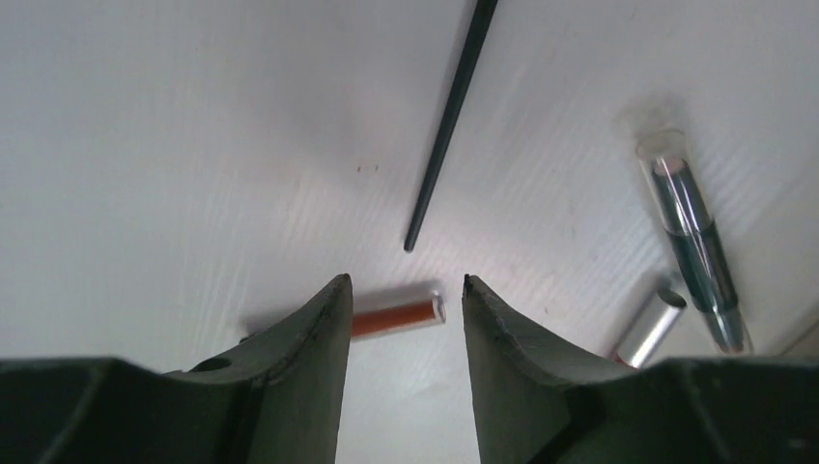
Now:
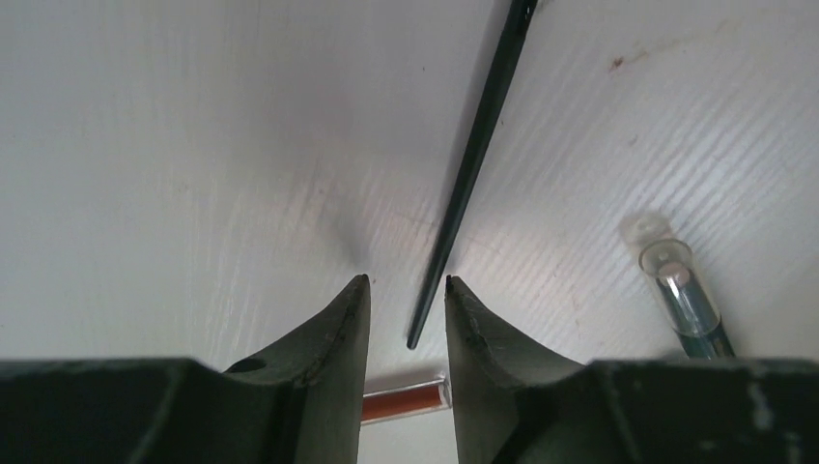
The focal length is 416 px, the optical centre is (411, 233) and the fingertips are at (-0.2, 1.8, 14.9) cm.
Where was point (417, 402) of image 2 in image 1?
[412, 316]
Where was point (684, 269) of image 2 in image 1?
[679, 160]
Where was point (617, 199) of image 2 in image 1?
[614, 88]
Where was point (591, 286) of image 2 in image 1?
[585, 181]
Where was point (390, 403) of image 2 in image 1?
[383, 319]
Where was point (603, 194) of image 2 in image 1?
[599, 84]
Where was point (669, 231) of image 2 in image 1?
[666, 121]
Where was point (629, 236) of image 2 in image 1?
[625, 128]
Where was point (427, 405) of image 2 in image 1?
[421, 318]
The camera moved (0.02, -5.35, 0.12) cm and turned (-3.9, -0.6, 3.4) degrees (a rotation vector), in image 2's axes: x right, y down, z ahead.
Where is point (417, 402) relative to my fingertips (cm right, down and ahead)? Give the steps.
In image 1: (412, 316)
Lens distortion: small
With the camera's turn undone = (412, 316) rotated by (3.9, 0.6, -3.4) degrees = (420, 287)
Shift in y = 287 - 402 = -115 px
Pixels from centre = 287 - 233 = 54 px
Depth = (focal length * move down - pixels from centre * move ahead) / shift = (416 * (-5.35) - 54 * 0.12) / (-115) = (-2225.6 - 6.48) / (-115) = -2232.08 / (-115) = 19.4 cm
Right of the camera = (x - centre x) * depth / focal length = (417 - 411) * 19.4 / 416 = 0.3 cm
Down from the camera = (y - centre y) * depth / focal length = (402 - 233) * 19.4 / 416 = 7.9 cm
From the fingertips = (right, down, depth) - fingertips = (0.3, 7.9, 19.4) - (-0.2, 1.8, 14.9) = (0.5, 6.1, 4.5) cm
Would the fingertips close on that exact spot? no
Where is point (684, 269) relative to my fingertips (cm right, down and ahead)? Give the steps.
In image 1: (679, 160)
Lens distortion: small
With the camera's turn undone = (679, 160) rotated by (3.9, 0.6, -3.4) degrees = (684, 113)
Shift in y = 113 - 269 = -156 px
Pixels from centre = 113 - 233 = -120 px
Depth = (focal length * move down - pixels from centre * move ahead) / shift = (416 * (-5.35) - (-120) * 0.12) / (-156) = (-2225.6 - (-14.4)) / (-156) = -2211.2 / (-156) = 14.2 cm
Right of the camera = (x - centre x) * depth / focal length = (684 - 411) * 14.2 / 416 = 9.3 cm
Down from the camera = (y - centre y) * depth / focal length = (269 - 233) * 14.2 / 416 = 1.2 cm
From the fingertips = (right, down, depth) - fingertips = (9.3, 1.2, 14.2) - (-0.2, 1.8, 14.9) = (9.5, -0.6, -0.7) cm
Would the fingertips close on that exact spot? no
